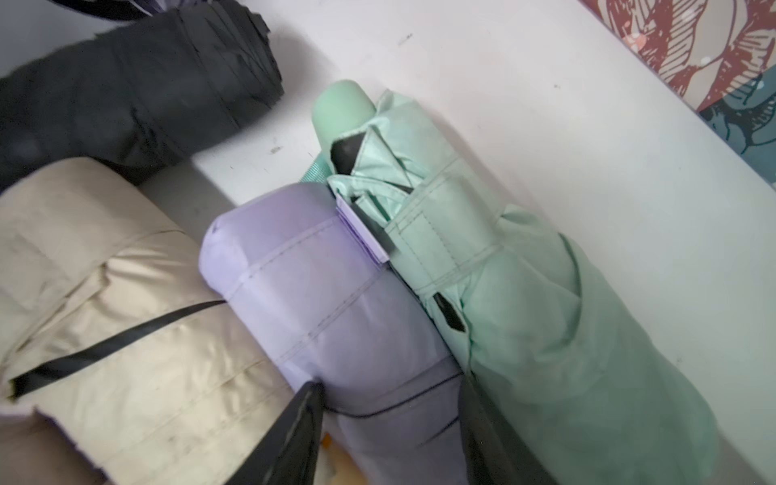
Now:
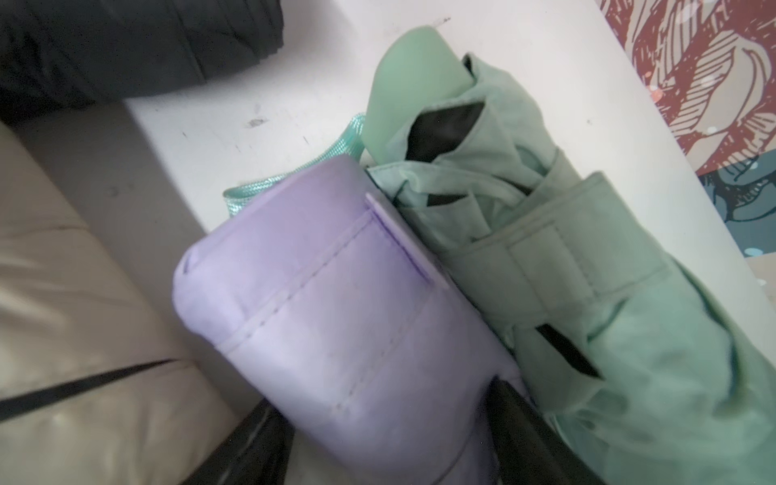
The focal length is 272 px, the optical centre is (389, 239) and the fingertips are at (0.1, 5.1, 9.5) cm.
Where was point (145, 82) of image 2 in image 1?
[206, 140]
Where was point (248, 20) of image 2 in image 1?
[258, 85]
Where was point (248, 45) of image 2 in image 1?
[261, 100]
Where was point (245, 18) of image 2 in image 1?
[256, 84]
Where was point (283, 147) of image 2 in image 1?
[295, 163]
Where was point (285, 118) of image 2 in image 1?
[294, 142]
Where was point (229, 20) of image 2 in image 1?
[247, 89]
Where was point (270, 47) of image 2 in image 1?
[275, 97]
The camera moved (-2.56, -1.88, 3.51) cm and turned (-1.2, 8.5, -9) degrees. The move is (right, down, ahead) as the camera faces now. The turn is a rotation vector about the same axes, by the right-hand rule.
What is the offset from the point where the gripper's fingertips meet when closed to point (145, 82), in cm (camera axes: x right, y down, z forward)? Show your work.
Same point in image 1: (206, 140)
Lens distortion: small, but non-square pixels can throw off triangulation
Estimated depth ≈ 7.8 cm
Right of the camera ≈ -7.1 cm
Down from the camera ≈ -4.3 cm
From the fingertips = (right, down, depth) − fingertips = (-7.1, -4.3, 7.8) − (0.1, 5.1, 9.5) = (-7.2, -9.4, -1.7) cm
Is that point where the fingertips would close? no
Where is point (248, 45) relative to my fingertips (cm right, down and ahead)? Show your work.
Same point in image 1: (261, 100)
Lens distortion: small, but non-square pixels can throw off triangulation
Estimated depth ≈ 8.3 cm
Right of the camera ≈ -4.3 cm
Down from the camera ≈ -5.6 cm
From the fingertips = (right, down, depth) − fingertips = (-4.3, -5.6, 8.3) − (0.1, 5.1, 9.5) = (-4.4, -10.7, -1.2) cm
Is that point where the fingertips would close? no
